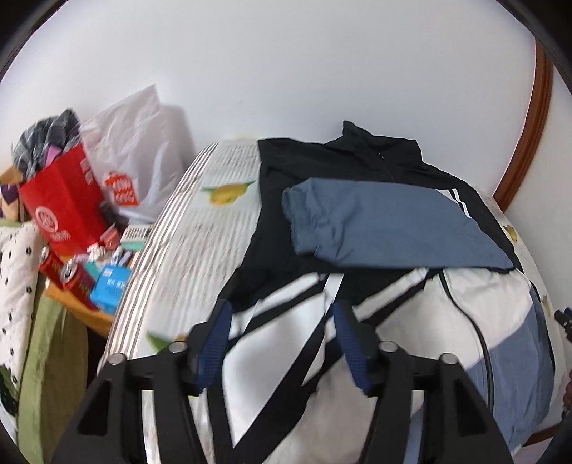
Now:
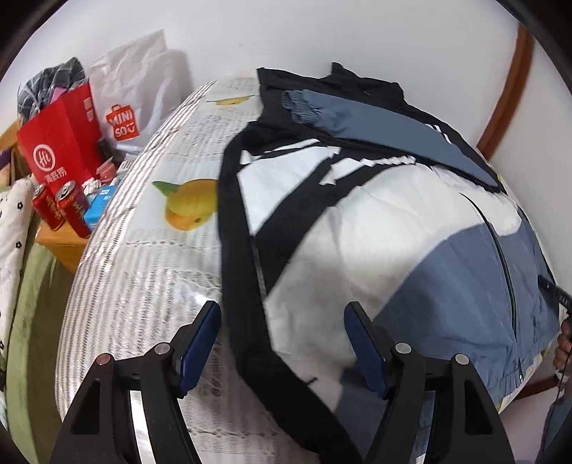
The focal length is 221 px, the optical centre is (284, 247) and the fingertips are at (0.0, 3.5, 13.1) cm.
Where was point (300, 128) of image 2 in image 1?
[298, 263]
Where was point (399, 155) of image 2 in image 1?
[409, 271]
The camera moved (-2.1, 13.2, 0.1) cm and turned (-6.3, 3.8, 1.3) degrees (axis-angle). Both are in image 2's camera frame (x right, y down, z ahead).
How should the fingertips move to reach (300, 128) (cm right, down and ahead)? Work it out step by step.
Same point in image 1: (298, 263)
Lens distortion: too large to triangulate
Estimated depth ≈ 23.1 cm
Right of the camera ≈ 1.9 cm
Down from the camera ≈ -14.0 cm
Offset = (right, down, depth) - fingertips = (1.9, -14.0, 23.1) - (0.0, 3.5, 13.1) = (1.9, -17.5, 10.0) cm
Between the fingers? no
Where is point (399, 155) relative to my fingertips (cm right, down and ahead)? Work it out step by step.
Same point in image 1: (409, 271)
Lens distortion: too large to triangulate
Estimated depth ≈ 25.9 cm
Right of the camera ≈ 16.1 cm
Down from the camera ≈ -12.9 cm
Offset = (right, down, depth) - fingertips = (16.1, -12.9, 25.9) - (0.0, 3.5, 13.1) = (16.1, -16.4, 12.8) cm
Between the fingers? no
